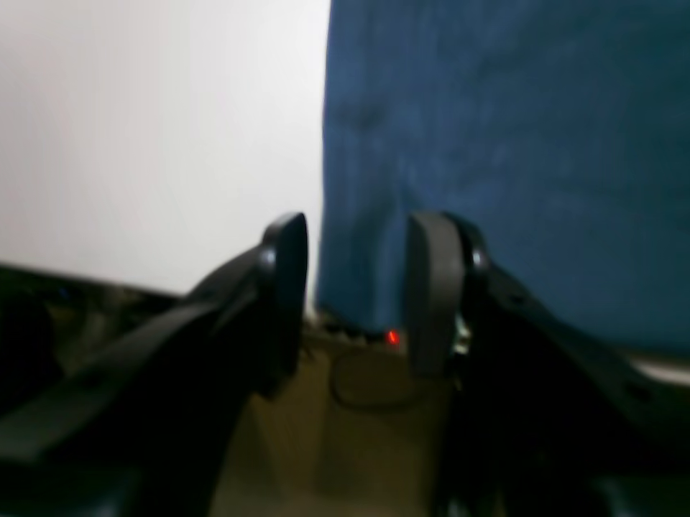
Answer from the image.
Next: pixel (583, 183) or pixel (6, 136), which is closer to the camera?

Pixel (583, 183) is closer.

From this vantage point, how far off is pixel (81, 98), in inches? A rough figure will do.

Somewhere near 8 in.

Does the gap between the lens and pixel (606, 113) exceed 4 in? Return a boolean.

True

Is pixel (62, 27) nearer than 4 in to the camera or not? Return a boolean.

False

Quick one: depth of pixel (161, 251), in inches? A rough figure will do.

That's 7 in.

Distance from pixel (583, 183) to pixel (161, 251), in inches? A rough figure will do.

The distance is about 7 in.

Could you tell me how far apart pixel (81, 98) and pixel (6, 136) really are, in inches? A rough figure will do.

Somewhere around 2 in.

